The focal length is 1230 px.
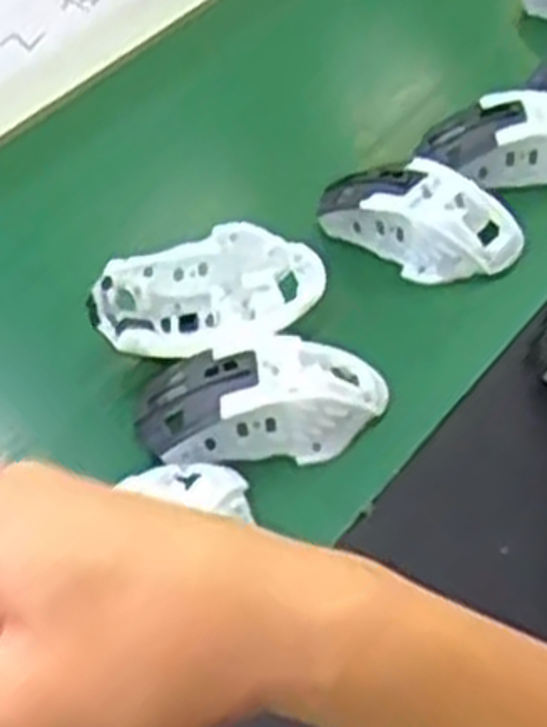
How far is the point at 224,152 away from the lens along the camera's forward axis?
177.1 centimetres

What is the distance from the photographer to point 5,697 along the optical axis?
0.261m

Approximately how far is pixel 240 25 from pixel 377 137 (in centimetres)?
24.5

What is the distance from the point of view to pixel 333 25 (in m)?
1.591

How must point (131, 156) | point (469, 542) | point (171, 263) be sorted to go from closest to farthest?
point (469, 542), point (171, 263), point (131, 156)

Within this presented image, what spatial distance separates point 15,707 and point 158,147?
156.1 cm

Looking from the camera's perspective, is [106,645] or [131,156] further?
[131,156]

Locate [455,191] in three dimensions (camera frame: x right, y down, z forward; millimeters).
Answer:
(96, -91, 648)

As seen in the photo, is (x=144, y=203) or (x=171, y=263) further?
(x=144, y=203)

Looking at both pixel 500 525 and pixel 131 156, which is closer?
pixel 500 525

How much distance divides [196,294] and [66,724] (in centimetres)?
39.0

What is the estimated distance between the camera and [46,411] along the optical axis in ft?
4.950

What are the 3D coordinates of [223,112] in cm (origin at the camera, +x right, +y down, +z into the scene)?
(-7.0, -35.0, 172.4)

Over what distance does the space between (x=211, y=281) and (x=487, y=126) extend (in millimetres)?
182

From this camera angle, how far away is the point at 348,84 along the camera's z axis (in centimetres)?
165.9

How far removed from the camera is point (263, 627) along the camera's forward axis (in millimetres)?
267

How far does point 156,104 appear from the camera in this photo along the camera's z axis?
171.5 centimetres

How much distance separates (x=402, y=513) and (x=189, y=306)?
184mm

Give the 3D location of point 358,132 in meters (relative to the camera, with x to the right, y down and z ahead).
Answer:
(0.119, -0.320, 1.710)

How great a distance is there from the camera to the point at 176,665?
26.2 centimetres

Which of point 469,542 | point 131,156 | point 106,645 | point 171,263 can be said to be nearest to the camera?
point 106,645

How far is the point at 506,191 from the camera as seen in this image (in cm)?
69.0

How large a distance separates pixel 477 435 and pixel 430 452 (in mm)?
22
